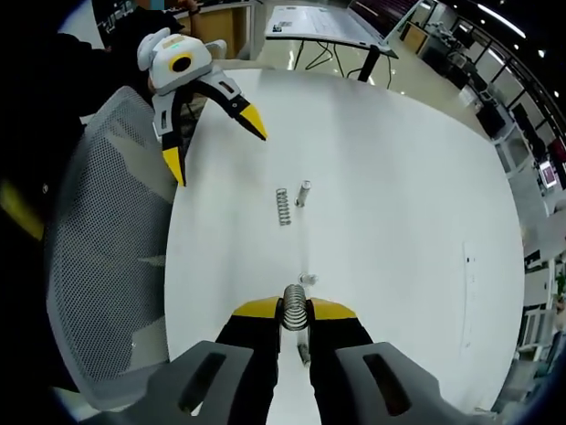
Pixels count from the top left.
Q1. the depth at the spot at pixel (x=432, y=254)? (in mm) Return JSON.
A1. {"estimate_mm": 272}

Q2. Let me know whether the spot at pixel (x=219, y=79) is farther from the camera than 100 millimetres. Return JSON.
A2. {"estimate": true}

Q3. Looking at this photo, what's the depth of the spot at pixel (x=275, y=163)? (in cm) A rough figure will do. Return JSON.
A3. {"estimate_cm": 31}

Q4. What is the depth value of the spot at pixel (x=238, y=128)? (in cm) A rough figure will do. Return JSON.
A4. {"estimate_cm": 33}

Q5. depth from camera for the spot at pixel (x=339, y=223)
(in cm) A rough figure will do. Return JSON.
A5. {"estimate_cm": 28}

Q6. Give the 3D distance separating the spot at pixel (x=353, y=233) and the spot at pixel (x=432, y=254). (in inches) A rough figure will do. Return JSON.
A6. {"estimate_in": 7}

